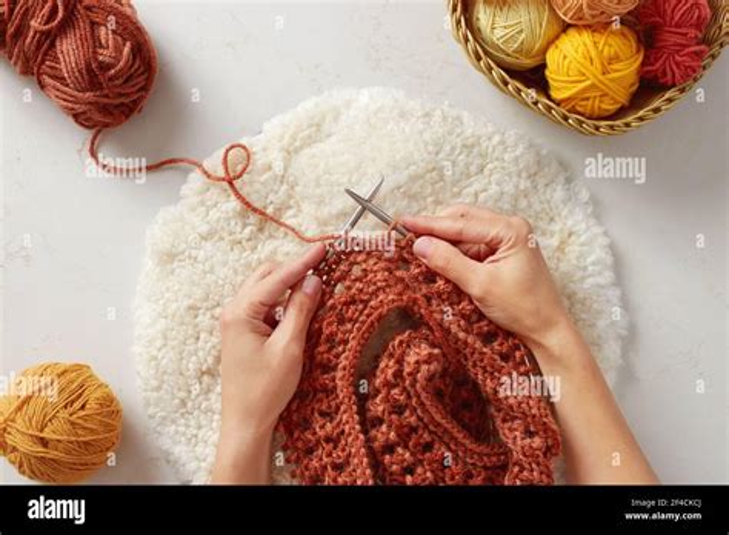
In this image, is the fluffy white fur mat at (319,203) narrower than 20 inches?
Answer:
yes
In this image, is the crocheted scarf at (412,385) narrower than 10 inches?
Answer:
yes
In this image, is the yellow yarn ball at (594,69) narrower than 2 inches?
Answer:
no
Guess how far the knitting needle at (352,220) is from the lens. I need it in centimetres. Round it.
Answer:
97 centimetres
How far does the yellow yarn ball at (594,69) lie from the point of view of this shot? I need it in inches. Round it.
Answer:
37 inches
